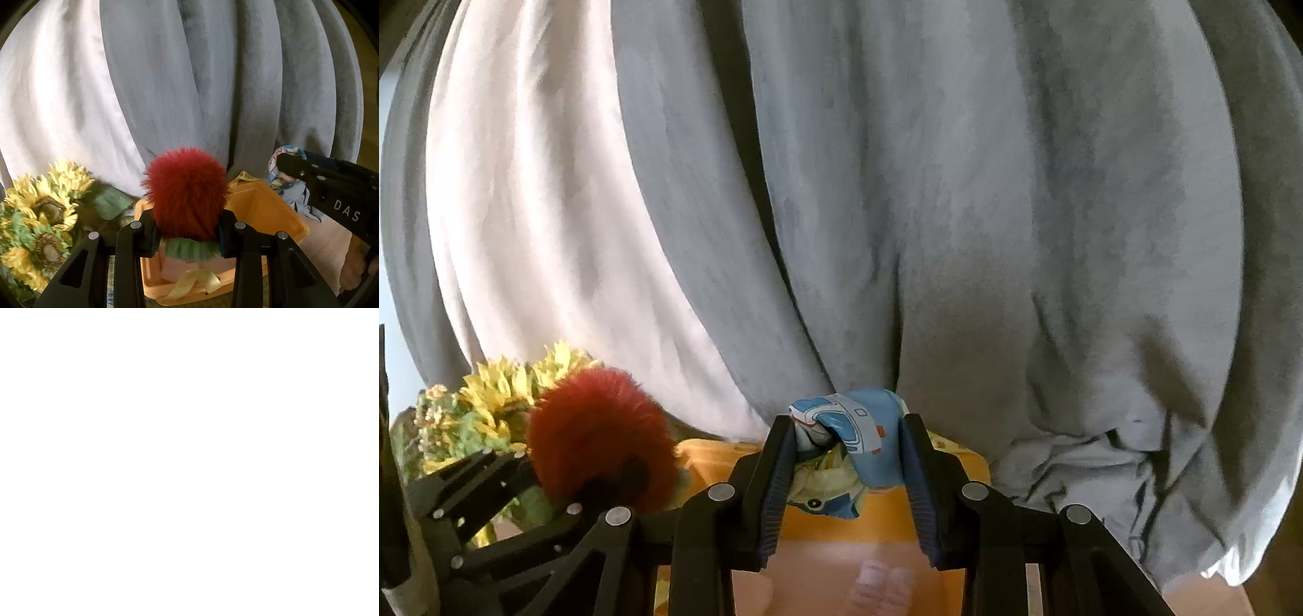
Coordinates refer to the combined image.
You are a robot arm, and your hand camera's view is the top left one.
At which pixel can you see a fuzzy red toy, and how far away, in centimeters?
(186, 189), 8.5 centimeters

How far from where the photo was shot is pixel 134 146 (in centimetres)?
32.9

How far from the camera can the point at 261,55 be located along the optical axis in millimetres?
189

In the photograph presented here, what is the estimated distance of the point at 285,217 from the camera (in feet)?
0.722

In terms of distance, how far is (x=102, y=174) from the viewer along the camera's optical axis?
26.2cm

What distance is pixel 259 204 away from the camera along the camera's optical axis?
30.7 cm

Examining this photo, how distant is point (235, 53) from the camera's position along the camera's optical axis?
0.205 metres

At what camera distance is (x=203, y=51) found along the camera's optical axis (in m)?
0.186

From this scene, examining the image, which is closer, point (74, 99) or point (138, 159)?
point (74, 99)

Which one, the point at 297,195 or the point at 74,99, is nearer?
the point at 74,99

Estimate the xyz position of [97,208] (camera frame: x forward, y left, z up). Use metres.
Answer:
(0.221, 0.165, -0.086)

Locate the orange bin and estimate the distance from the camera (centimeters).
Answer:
[265, 204], 28.5 centimeters

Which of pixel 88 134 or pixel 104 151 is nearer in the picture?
pixel 88 134

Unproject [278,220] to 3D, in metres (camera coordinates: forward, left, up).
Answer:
(0.242, -0.188, -0.124)

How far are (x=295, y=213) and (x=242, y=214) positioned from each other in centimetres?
15.5

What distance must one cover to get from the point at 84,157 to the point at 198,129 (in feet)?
0.716

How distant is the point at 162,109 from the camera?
217mm

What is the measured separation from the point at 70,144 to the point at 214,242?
0.278 m

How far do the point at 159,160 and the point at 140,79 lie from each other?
0.171 meters
